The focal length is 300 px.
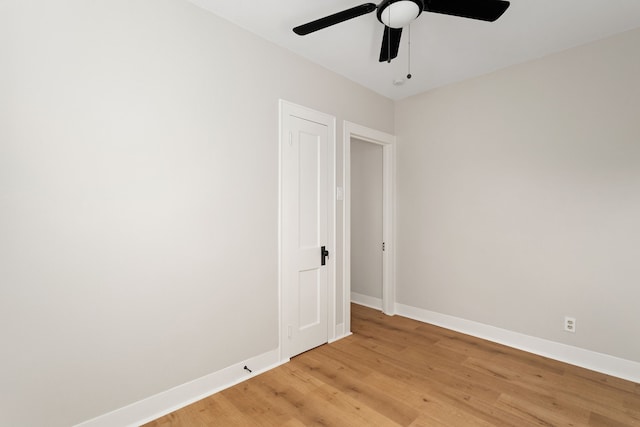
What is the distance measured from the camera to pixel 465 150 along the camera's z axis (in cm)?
339

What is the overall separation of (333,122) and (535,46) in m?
1.91

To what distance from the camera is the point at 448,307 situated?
3525 millimetres

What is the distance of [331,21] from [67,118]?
1.59 metres

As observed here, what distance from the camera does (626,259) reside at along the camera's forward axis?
2.46 m

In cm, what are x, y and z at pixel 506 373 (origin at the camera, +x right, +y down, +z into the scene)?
(157, 135, 252)

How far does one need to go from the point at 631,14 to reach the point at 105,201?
12.8 ft

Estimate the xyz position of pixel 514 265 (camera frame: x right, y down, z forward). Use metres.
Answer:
(1.98, 0.53, 3.05)

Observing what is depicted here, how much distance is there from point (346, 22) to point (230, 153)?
136 cm

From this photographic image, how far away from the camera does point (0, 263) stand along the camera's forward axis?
58.6 inches

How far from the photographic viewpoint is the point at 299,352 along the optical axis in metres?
2.83

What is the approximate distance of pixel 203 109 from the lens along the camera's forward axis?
2.20m

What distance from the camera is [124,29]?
72.4 inches

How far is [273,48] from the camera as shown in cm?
261

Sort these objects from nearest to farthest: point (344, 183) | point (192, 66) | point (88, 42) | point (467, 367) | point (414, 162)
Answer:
1. point (88, 42)
2. point (192, 66)
3. point (467, 367)
4. point (344, 183)
5. point (414, 162)

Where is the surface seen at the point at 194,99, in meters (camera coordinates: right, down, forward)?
(-0.90, -0.82, 2.15)

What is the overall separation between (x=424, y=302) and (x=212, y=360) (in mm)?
2581

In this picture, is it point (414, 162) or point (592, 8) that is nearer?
point (592, 8)

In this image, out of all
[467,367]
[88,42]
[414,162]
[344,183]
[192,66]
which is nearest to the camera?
[88,42]

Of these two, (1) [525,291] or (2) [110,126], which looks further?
(1) [525,291]

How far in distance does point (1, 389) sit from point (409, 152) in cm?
400

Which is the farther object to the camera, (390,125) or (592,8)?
(390,125)

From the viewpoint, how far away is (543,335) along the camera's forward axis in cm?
286
